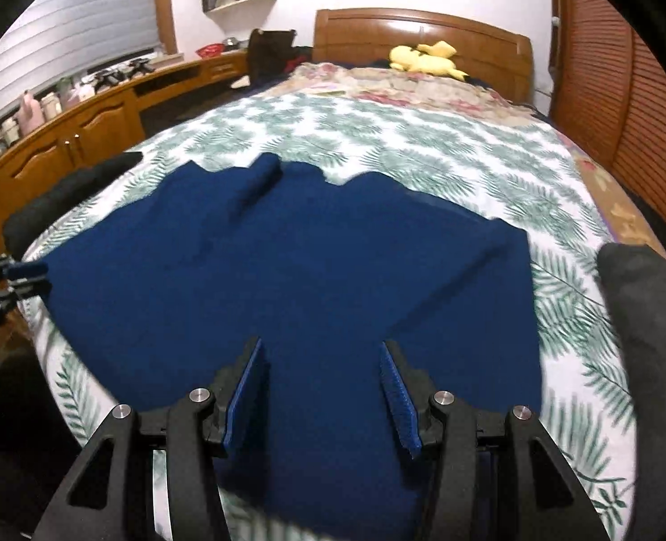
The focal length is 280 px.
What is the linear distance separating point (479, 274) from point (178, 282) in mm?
253

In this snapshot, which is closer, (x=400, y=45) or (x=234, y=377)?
(x=234, y=377)

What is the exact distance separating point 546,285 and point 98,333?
425mm

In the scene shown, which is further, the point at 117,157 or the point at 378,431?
the point at 117,157

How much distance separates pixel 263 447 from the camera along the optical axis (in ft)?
0.385

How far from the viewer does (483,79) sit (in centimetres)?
119.5

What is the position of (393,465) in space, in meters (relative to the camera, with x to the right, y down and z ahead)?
(0.031, 0.096, 0.109)

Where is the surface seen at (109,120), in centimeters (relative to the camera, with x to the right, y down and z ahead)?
(-99.6, -68.4, 79.0)

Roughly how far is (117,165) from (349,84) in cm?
113.5

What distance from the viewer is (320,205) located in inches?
11.40

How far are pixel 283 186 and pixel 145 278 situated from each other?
19.0 cm

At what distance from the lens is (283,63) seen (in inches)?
50.29

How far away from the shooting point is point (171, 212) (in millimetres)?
285

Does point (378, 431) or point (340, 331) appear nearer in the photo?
point (378, 431)

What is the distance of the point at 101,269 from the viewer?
0.211 m

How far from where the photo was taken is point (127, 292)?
0.193 metres

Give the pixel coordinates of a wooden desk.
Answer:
(82, 123)

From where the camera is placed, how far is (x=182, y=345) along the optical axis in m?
0.161
